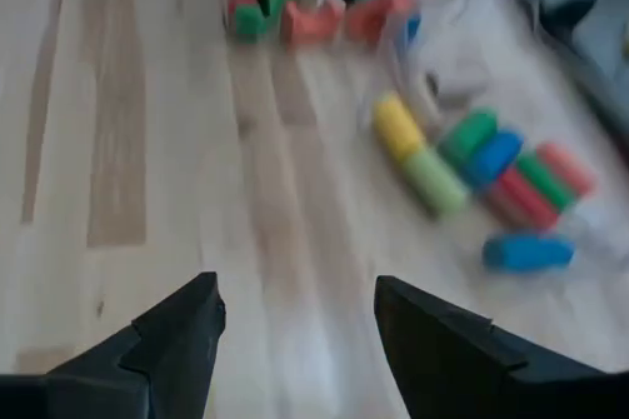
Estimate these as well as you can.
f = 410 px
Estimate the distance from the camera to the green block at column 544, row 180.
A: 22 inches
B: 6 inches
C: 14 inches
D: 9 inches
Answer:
C: 14 inches
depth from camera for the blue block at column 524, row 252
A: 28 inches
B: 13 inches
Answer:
B: 13 inches
